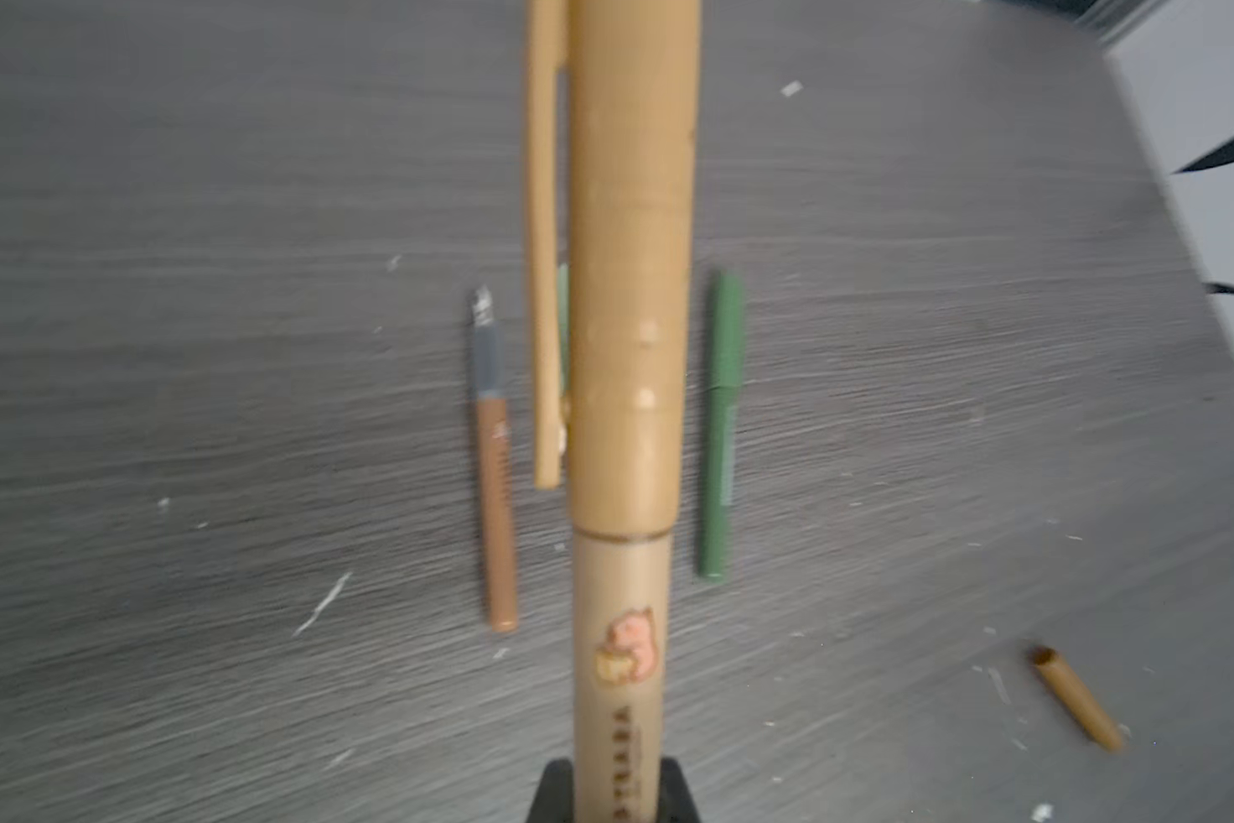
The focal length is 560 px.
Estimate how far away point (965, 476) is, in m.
0.311
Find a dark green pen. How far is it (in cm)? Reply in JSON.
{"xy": [728, 289], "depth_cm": 26.8}
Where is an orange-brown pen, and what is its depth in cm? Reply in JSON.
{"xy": [488, 338], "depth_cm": 22.5}
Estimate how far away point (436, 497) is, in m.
0.209
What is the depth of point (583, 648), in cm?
6.4
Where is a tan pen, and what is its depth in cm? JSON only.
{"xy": [627, 38], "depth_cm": 5.1}
